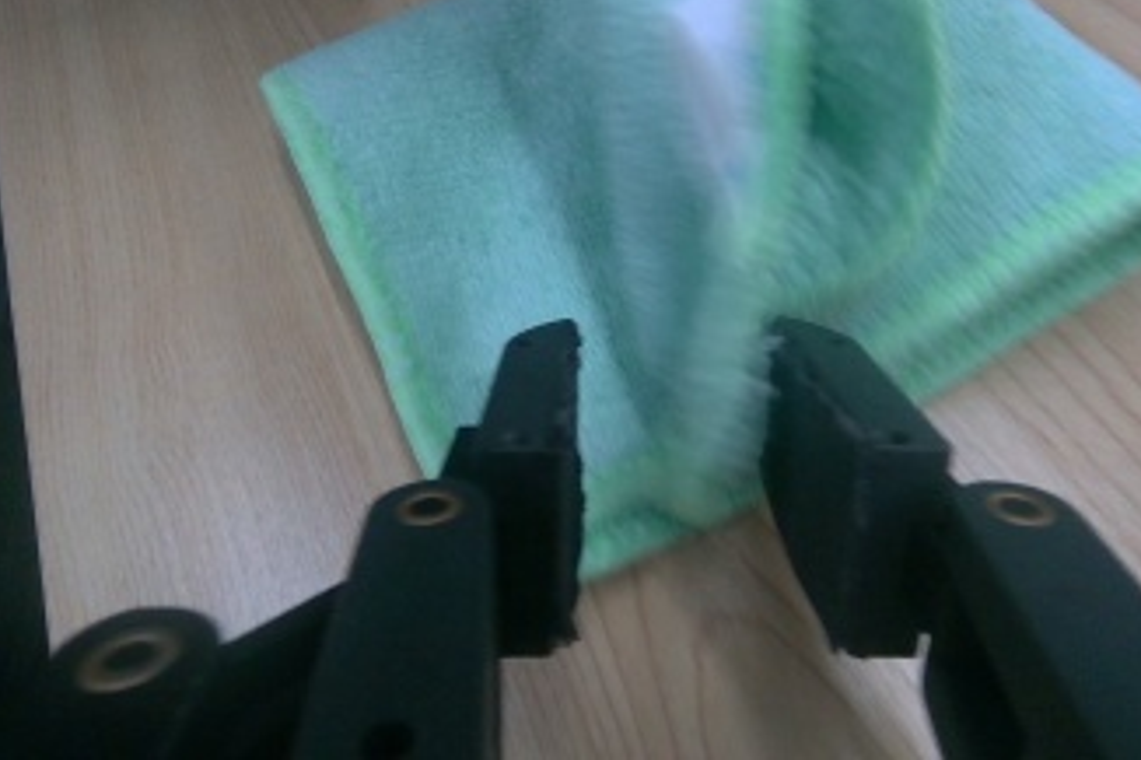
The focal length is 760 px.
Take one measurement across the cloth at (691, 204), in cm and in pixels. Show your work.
Actual span ≈ 12.8 cm
Endpoints: (377, 351), (1066, 31)
Span in the image = sqrt((1066 - 377)^2 + (351 - 31)^2) = 760 px
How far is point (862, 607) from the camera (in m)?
0.07
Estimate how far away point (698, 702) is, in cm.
10.8
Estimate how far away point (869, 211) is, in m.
0.10
